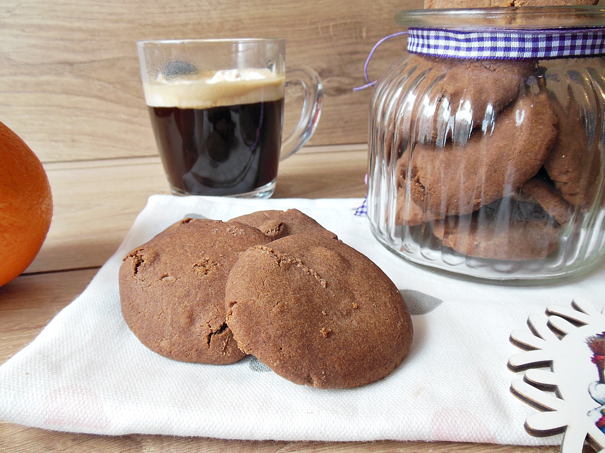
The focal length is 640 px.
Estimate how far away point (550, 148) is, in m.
0.254
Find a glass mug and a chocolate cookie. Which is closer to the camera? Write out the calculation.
Glass mug: at (224, 113), depth ≈ 34.5 cm
Chocolate cookie: at (317, 312), depth ≈ 23.3 cm
Depths: 23.3 < 34.5
Closer: chocolate cookie
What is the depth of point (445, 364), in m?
0.238
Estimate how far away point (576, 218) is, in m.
0.272
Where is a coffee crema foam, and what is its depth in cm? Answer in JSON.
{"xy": [215, 89], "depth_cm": 33.6}
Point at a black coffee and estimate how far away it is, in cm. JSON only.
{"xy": [219, 147], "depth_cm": 35.6}
